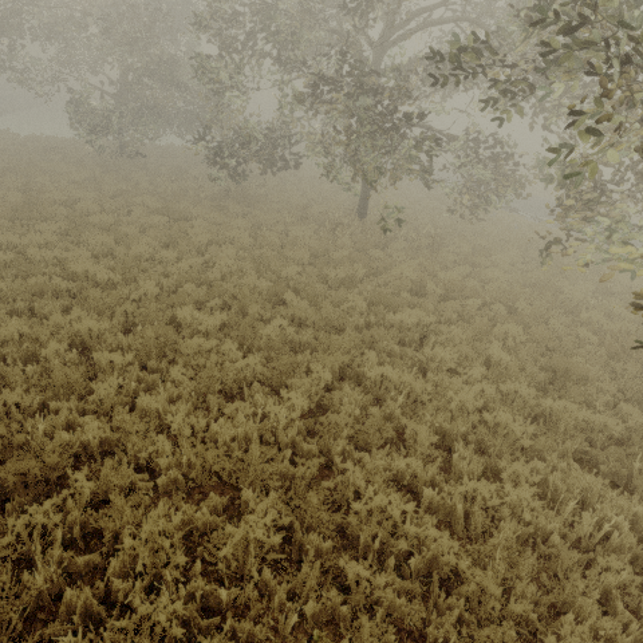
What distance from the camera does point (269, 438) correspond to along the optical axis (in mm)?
5902

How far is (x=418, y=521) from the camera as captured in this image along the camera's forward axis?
4.98 m

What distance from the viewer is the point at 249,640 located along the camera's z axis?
397 centimetres

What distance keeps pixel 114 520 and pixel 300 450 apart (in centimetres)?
236

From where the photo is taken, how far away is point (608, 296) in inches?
501

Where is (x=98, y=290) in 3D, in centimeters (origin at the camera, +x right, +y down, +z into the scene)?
(-460, -67, 860)

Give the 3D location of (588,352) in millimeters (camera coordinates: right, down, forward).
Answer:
(5688, 615, 9546)

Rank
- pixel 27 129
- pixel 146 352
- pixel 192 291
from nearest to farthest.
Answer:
pixel 146 352 < pixel 192 291 < pixel 27 129

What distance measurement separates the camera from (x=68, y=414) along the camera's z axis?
586cm

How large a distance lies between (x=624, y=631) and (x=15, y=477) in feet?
20.3

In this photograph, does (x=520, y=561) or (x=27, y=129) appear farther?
(x=27, y=129)

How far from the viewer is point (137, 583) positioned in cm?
389

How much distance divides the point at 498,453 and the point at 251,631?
414 centimetres

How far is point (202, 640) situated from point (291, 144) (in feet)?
51.8

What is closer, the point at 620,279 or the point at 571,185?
the point at 571,185

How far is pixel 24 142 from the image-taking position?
24322 millimetres

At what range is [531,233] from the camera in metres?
18.0

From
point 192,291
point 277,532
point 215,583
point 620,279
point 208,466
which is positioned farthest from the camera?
point 620,279

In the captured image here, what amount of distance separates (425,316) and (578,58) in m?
5.07

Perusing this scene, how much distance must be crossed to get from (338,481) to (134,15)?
69.8ft

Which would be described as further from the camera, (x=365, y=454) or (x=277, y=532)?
(x=365, y=454)

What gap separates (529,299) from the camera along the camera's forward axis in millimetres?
11653
